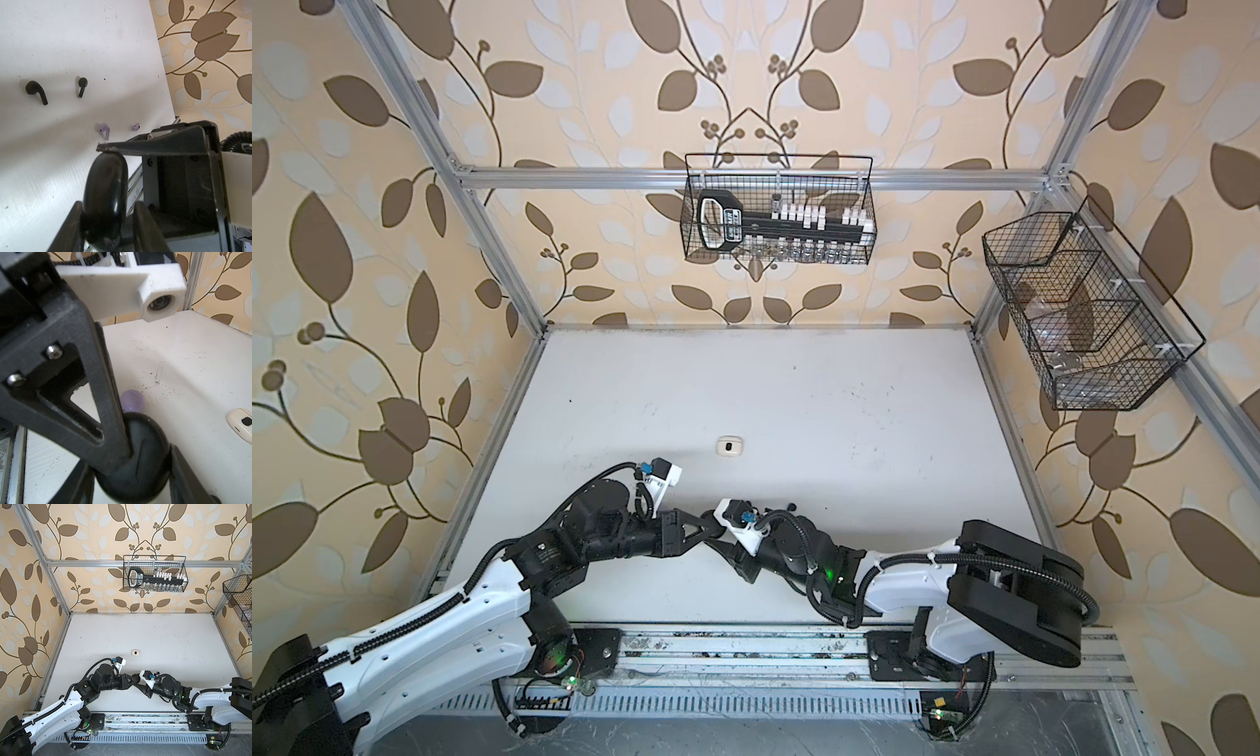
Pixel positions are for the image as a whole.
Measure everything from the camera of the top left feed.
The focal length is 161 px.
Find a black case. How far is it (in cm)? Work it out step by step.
Position in the image: (104, 187)
Edges: (82, 200), (126, 204)
Span in the image = √((126 − 82)² + (204 − 200)²) = 44 px
Real span ≈ 2.1 cm
Distance from the camera = focal length × real span / span in the image = 161 × 2.1 / 44 = 7.7 cm
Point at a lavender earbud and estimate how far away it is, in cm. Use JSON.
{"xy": [105, 128], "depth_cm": 29.0}
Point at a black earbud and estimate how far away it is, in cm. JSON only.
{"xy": [35, 91], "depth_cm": 19.9}
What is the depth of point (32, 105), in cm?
20.1
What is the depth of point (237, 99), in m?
0.59
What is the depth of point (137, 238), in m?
0.08
